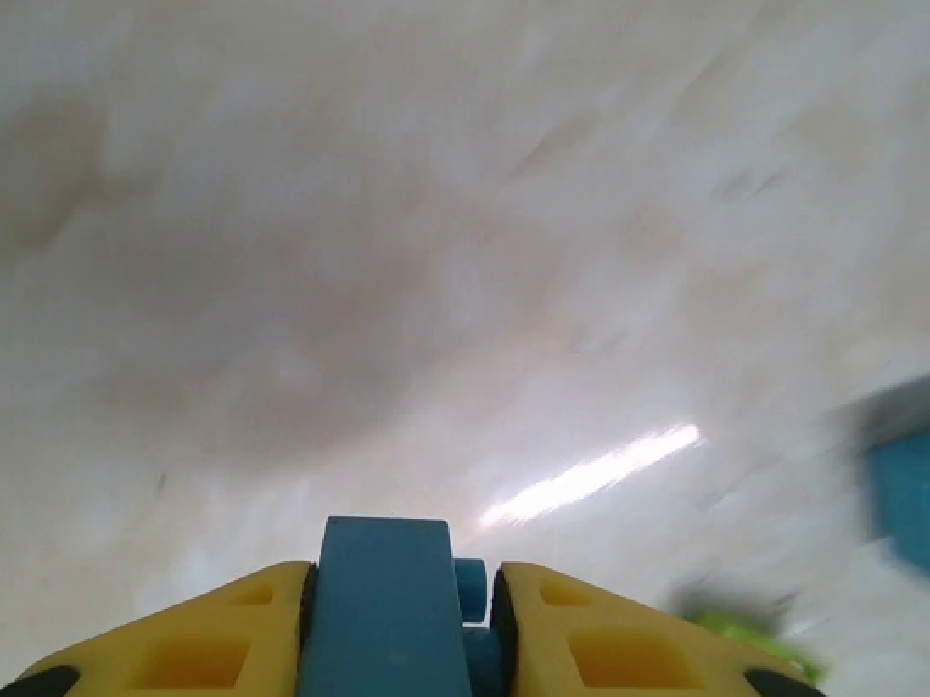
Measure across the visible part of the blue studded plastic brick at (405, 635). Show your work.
Physical size ≈ 1.7 cm
Edges: (308, 635), (462, 635)
Size in the image = 462 - 308 = 154 px
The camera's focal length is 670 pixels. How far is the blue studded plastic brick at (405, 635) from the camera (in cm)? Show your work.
Depth = focal length * physical size / size in the image = 670 * 1.7 / 154 = 7.4 cm
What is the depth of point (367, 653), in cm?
7.1
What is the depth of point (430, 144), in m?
0.149
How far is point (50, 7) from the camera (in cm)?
13.7
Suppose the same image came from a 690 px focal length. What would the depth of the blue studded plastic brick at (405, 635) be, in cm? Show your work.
Depth = focal length * physical size / size in the image = 690 * 1.7 / 154 = 7.6 cm
